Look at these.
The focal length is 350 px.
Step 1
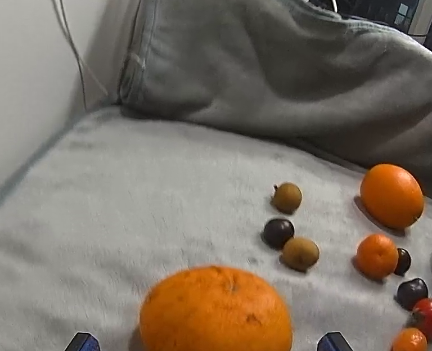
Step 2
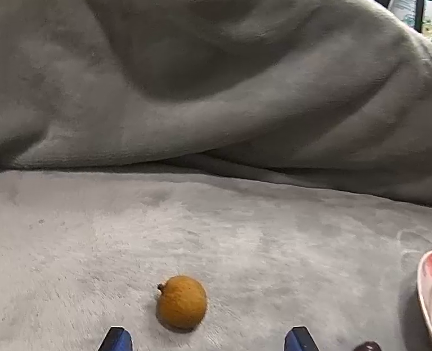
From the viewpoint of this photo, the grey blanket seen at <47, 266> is 183 millimeters away.
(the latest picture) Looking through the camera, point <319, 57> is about 276 millimeters away.
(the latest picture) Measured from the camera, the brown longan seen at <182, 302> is 171 millimeters away.
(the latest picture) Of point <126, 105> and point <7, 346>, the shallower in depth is point <7, 346>.
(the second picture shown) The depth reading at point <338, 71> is 279 millimeters.
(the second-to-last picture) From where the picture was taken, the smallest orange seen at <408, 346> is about 184 millimeters away.
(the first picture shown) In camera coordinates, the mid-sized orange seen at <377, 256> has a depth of 256 millimeters.
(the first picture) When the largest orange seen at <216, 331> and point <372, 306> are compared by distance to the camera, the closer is the largest orange seen at <216, 331>.
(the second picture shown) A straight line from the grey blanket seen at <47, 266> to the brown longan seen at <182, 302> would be 85 millimeters long.
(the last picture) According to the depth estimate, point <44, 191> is 231 millimeters from the camera.
